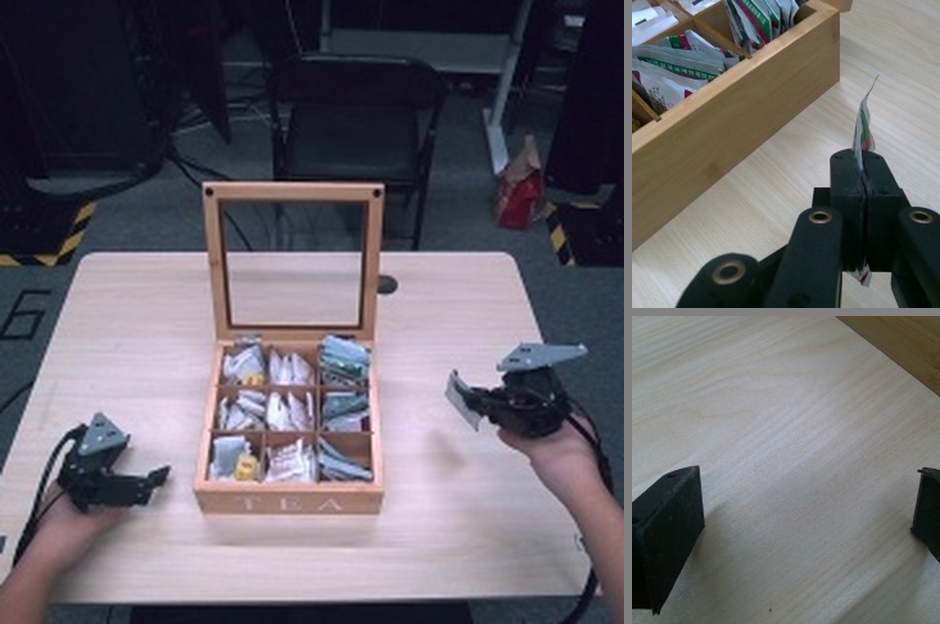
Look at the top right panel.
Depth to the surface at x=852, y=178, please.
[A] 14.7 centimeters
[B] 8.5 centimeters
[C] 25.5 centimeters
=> [B]
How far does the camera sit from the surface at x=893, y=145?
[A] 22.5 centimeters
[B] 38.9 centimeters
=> [A]
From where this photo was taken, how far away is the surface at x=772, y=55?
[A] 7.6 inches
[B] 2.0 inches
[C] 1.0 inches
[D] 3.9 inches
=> [A]
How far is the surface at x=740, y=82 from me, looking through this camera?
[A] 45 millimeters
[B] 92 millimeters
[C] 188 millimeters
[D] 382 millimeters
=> [C]
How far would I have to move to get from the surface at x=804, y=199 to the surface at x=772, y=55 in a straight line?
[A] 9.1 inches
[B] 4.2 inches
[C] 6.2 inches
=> [B]
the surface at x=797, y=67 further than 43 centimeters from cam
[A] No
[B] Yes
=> [A]
